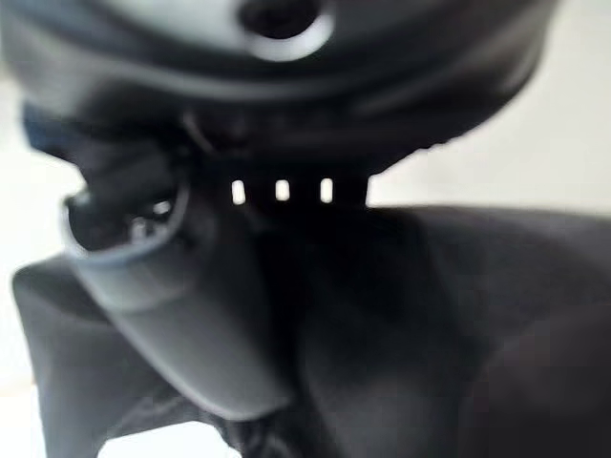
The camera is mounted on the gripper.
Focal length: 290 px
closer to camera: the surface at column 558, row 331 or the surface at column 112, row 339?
surface at column 558, row 331
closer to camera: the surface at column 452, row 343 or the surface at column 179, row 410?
surface at column 452, row 343
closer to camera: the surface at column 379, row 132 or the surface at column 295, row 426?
surface at column 379, row 132
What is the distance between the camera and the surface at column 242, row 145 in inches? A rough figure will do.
2
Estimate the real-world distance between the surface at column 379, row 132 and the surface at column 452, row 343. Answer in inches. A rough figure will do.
2
